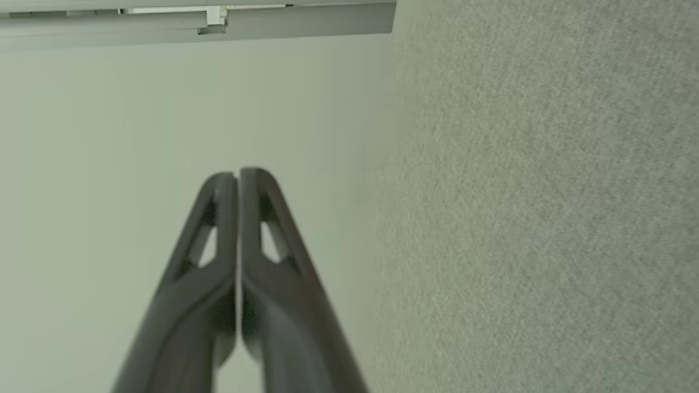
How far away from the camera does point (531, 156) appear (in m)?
0.248

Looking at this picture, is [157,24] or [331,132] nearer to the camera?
[157,24]

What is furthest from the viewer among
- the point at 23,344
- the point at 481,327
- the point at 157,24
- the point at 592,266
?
the point at 23,344

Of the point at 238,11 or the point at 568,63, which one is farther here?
the point at 238,11

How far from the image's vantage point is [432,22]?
1.103ft

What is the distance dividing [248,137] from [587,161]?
0.661 m

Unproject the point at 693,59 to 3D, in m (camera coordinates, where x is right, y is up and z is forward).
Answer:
(0.088, 0.036, 0.172)

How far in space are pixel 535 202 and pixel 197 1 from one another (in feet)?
1.832

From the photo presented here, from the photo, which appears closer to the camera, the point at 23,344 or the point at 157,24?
the point at 157,24

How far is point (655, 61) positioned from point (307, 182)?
73.6 cm

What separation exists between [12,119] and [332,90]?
0.443 meters

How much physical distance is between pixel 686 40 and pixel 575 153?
0.056 meters

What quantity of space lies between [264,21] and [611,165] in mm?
593

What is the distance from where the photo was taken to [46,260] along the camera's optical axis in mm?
899

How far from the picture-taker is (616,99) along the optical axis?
20.1 centimetres

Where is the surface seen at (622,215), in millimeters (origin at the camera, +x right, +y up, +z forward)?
(82, -5, 203)

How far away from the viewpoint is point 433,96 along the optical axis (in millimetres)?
338

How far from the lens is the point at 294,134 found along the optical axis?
84.6cm

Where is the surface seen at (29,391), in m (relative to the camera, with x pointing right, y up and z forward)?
(-0.621, -0.390, 1.097)

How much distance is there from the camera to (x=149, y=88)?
0.753 metres

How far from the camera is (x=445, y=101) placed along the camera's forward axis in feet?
1.053

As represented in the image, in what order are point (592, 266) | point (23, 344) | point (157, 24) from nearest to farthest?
point (592, 266)
point (157, 24)
point (23, 344)

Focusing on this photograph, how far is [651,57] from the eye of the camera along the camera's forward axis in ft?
0.608
